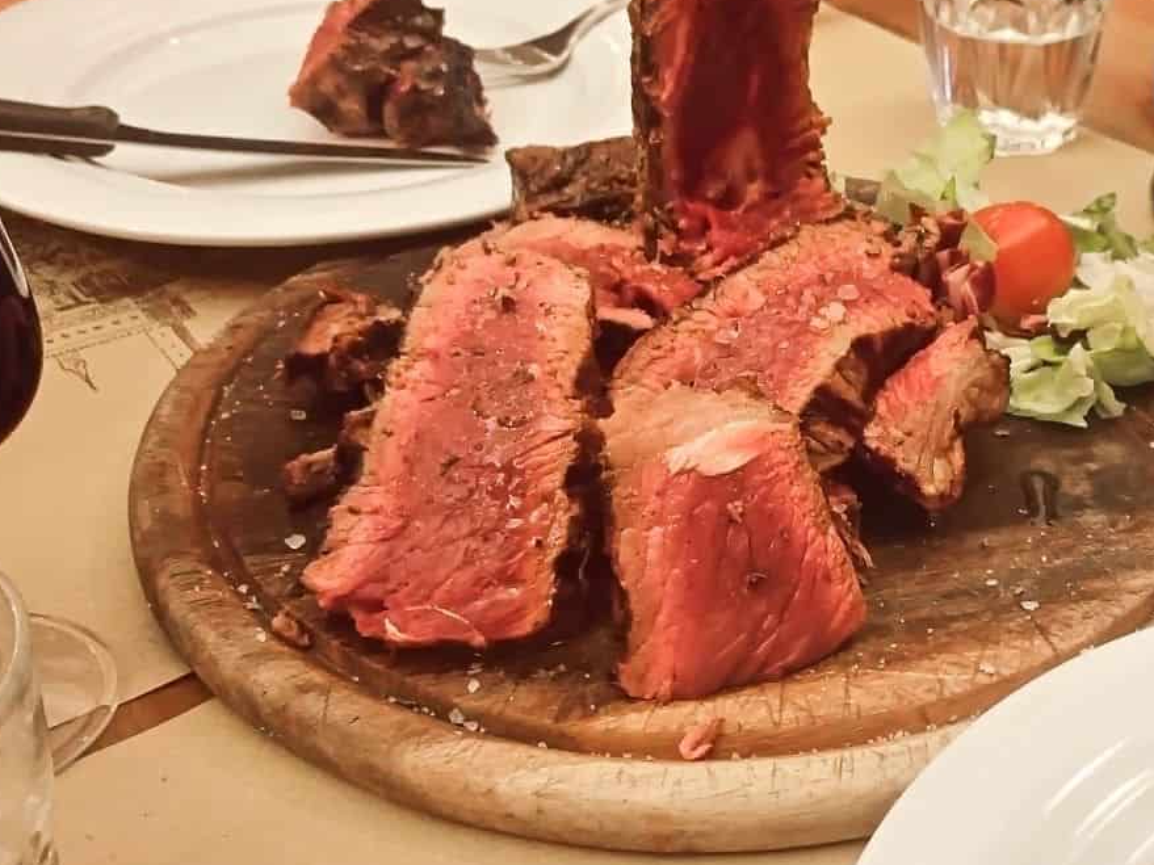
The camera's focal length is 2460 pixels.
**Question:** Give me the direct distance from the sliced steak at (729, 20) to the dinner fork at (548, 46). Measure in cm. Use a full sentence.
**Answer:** The dinner fork at (548, 46) lies at a distance from the sliced steak at (729, 20) of about 18.7 cm.

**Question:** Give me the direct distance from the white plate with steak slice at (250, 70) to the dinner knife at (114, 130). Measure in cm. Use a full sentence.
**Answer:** The dinner knife at (114, 130) lies at a distance from the white plate with steak slice at (250, 70) of about 8.8 cm.

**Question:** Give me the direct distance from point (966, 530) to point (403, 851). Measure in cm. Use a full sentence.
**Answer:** Point (403, 851) lies at a distance from point (966, 530) of about 18.1 cm.

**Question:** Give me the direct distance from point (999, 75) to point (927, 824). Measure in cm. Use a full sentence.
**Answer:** Point (927, 824) lies at a distance from point (999, 75) of about 40.1 cm.

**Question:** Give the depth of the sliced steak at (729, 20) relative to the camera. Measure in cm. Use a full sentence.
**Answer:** In camera coordinates, the sliced steak at (729, 20) has a depth of 73.8 cm.

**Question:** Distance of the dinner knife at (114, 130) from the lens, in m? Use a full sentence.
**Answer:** The dinner knife at (114, 130) has a depth from the camera of 0.805 m.

